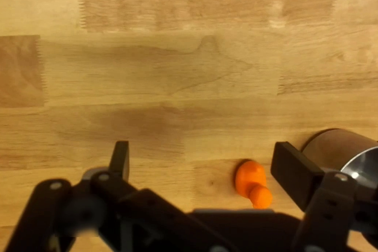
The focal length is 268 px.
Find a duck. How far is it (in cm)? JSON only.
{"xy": [249, 177], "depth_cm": 31.9}
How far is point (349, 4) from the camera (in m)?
0.29
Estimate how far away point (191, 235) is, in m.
0.07
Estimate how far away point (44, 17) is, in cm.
27.7
